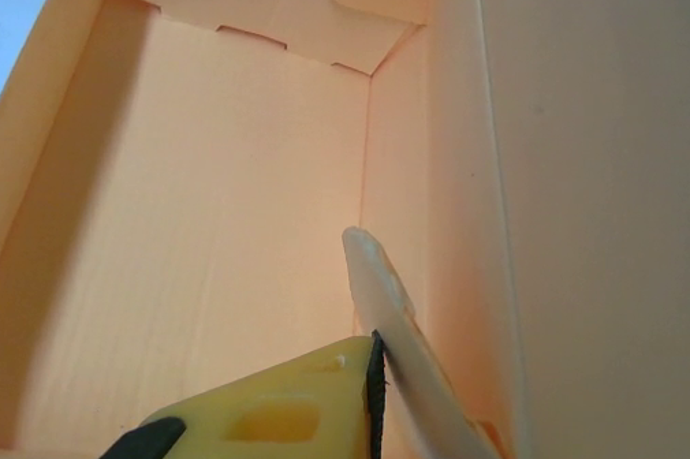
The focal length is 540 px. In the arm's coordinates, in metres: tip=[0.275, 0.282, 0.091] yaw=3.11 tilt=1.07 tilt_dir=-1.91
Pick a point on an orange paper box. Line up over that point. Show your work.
Orange paper box: pixel (219, 202)
Spot straight below the gripper: (284, 413)
Gap right in the picture ≈ -0.028 m
Gap up in the picture ≈ 0.061 m
Picture right, in the arm's axes = (cos(yaw), sin(yaw)) = (cos(3.11), sin(3.11)) = (-1.000, 0.032)
Picture up, in the arm's axes = (-sin(yaw), cos(yaw)) = (-0.032, -1.000)
Move = gap right × picture right + gap up × picture up = -0.028 × (-1.000, 0.032) + 0.061 × (-0.032, -1.000) = (0.026, -0.062) m
New position = tip + move = (0.275, 0.282) + (0.026, -0.062) = (0.301, 0.220) m
Distance to move = √(0.026² + (-0.062)²) = 0.067 m
Lined up already (within 0.02 m)? 0.067 ≥ 0.02, so no
